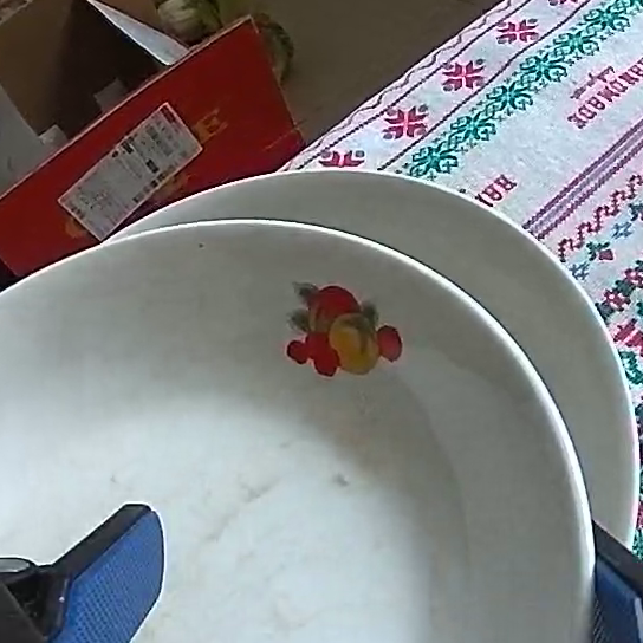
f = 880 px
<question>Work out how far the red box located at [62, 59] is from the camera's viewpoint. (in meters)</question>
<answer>0.963 m.</answer>
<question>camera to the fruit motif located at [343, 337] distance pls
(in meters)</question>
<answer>Roughly 0.170 m from the viewpoint.</answer>
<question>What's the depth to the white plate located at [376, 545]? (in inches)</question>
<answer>Around 6.2 in.</answer>
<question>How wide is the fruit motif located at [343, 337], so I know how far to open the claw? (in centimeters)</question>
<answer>1.5 cm</answer>
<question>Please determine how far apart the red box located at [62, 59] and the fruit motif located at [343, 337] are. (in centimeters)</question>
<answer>That's roughly 92.0 cm.</answer>
